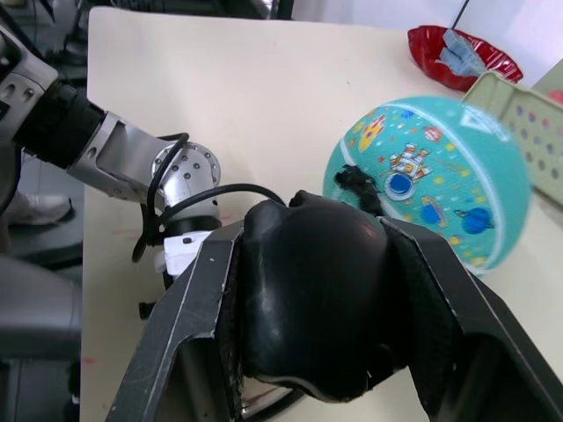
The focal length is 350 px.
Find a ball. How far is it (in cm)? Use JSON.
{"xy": [446, 166], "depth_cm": 23.1}
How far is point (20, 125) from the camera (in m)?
0.231
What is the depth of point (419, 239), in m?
0.073
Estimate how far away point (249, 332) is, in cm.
6.9
